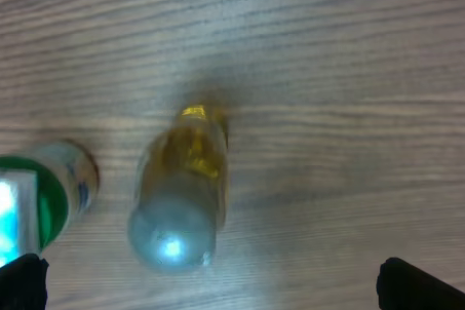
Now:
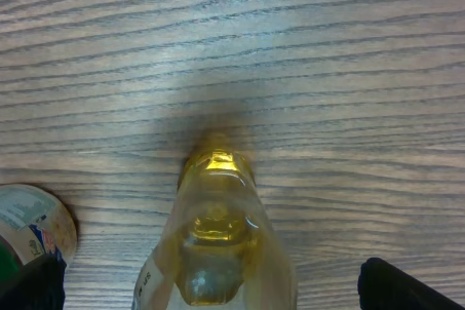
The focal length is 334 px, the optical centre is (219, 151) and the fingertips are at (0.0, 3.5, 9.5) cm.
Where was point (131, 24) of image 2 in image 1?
[130, 15]
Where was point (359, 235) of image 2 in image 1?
[310, 171]
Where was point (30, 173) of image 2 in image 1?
[60, 132]
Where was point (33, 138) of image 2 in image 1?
[61, 105]
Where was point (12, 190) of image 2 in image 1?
[49, 143]
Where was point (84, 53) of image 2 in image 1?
[96, 39]
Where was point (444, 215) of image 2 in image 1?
[376, 152]
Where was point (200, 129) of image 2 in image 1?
[186, 93]
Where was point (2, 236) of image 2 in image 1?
[50, 169]
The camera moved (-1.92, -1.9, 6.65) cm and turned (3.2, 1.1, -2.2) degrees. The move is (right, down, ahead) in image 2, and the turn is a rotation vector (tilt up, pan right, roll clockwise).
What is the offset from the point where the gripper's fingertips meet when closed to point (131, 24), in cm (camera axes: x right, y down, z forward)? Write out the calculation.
Same point in image 1: (130, 15)
Lens distortion: small
With the camera's turn undone = (130, 15) rotated by (-3.2, -1.1, 2.2) degrees = (130, 32)
Parallax in y = 32 - 24 = 8 px, too small to triangulate
Estimated depth ≈ 18.8 cm
Right of the camera = (x - centre x) * depth / focal length = (131 - 219) * 18.8 / 334 = -5.0 cm
Down from the camera = (y - centre y) * depth / focal length = (24 - 151) * 18.8 / 334 = -7.1 cm
Offset = (right, down, depth) - fingertips = (-5.0, -7.1, 18.8) - (0.0, 3.5, 9.5) = (-5.0, -10.6, 9.3) cm
Between the fingers? no
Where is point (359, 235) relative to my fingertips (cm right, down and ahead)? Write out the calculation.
Same point in image 1: (310, 171)
Lens distortion: small
With the camera's turn undone = (310, 171) rotated by (-3.2, -1.1, 2.2) degrees = (302, 193)
Parallax in x = 302 - 359 = -57 px
Pixels from centre = 302 - 219 = 83 px
Depth = (focal length * move right - pixels from centre * move ahead) / parallax = (334 * (-1.92) - 83 * 6.65) / (-57) = (-641.28 - 551.95) / (-57) = -1193.23 / (-57) = 20.9 cm
Right of the camera = (x - centre x) * depth / focal length = (359 - 219) * 20.9 / 334 = 8.8 cm
Down from the camera = (y - centre y) * depth / focal length = (235 - 151) * 20.9 / 334 = 5.3 cm
Offset = (right, down, depth) - fingertips = (8.8, 5.3, 20.9) - (0.0, 3.5, 9.5) = (8.8, 1.8, 11.4) cm
Between the fingers? no
